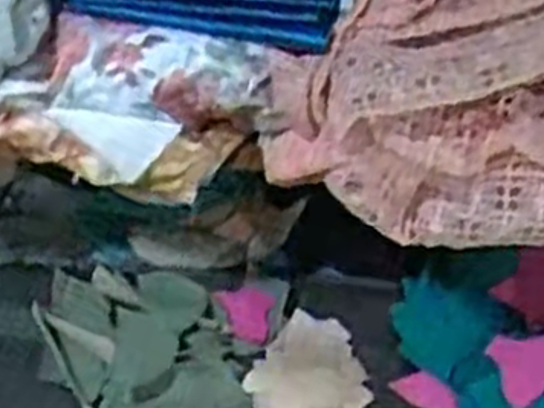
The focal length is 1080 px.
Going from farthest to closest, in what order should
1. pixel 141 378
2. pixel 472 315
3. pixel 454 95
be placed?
pixel 472 315 > pixel 141 378 > pixel 454 95

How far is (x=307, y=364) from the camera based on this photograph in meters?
0.921

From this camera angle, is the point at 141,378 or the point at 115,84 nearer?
the point at 115,84

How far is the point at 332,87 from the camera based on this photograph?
0.697 meters

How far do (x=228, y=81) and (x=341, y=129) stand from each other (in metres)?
0.088

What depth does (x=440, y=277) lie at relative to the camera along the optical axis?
1022mm

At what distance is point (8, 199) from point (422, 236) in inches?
20.56

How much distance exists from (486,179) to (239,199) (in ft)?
1.484

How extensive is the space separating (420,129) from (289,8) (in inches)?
4.54

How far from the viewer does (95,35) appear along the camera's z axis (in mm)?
703

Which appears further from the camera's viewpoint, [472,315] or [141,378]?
[472,315]

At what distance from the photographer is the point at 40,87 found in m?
0.705

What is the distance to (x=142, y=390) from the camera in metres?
0.881

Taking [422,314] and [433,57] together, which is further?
[422,314]

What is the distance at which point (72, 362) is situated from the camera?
0.895 metres

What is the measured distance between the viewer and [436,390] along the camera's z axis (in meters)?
0.933

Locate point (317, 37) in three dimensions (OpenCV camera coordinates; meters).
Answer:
(0.029, -0.109, 0.706)

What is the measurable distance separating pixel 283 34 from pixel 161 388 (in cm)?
33.1

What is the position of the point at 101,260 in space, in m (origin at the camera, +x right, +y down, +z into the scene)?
(-0.161, 0.053, 1.016)

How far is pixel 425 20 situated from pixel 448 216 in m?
0.127

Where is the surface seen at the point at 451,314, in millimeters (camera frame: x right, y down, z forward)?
(160, 98, 999)

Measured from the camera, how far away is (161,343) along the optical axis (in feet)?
2.980

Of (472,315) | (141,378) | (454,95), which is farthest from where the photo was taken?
(472,315)
